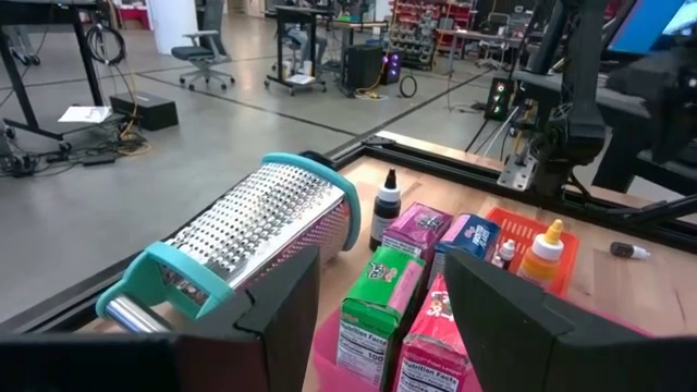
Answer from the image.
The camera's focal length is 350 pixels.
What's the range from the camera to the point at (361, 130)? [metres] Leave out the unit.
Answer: 3.46
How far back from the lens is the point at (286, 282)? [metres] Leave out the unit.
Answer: 0.08
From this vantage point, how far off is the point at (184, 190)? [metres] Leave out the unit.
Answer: 2.26
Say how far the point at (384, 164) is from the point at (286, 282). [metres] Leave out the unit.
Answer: 0.67
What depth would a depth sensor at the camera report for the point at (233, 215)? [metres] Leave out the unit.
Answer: 0.36
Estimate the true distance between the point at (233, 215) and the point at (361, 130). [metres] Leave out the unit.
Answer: 3.19
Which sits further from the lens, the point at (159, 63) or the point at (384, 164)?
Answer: point at (159, 63)
